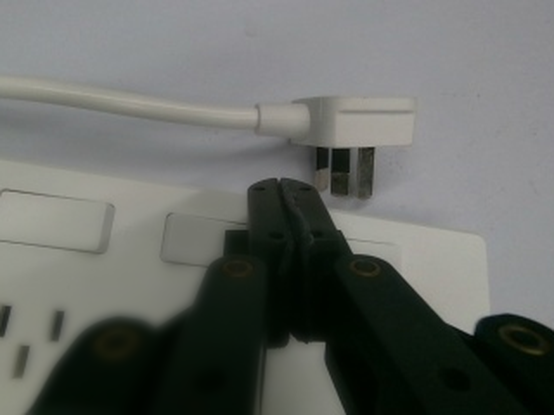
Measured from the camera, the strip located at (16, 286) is 9.1 cm away.
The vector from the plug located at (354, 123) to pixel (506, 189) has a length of 9.4 cm.
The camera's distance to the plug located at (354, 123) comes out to 11.9 cm.
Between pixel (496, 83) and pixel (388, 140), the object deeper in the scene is pixel (496, 83).
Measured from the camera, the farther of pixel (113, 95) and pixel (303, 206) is pixel (113, 95).
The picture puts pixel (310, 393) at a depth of 10.5 cm.
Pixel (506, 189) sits 17.0 cm from the camera.
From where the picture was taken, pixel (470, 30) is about 18.8 cm away.
